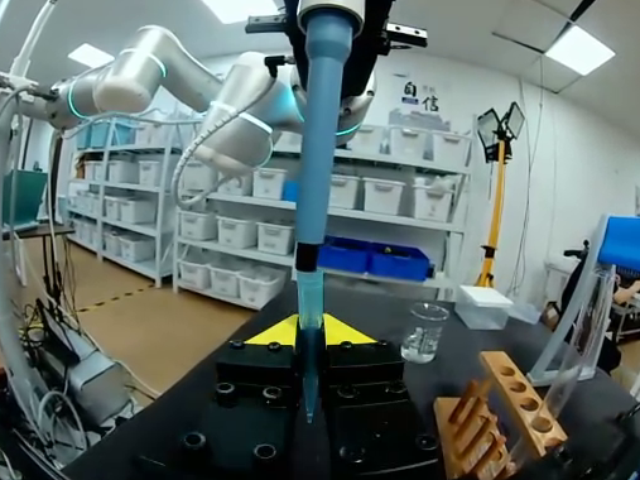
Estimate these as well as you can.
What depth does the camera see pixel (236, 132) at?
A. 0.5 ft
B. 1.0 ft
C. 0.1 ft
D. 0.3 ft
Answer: B
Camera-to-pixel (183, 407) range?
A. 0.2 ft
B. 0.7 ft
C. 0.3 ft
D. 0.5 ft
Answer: B
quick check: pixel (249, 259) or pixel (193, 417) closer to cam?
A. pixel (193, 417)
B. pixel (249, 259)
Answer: A
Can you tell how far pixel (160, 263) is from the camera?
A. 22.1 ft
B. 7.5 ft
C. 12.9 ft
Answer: B
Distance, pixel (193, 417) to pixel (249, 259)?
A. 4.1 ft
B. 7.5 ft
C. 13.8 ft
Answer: B
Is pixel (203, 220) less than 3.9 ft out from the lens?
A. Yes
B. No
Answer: B
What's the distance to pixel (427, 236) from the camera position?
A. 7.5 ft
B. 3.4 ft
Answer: A
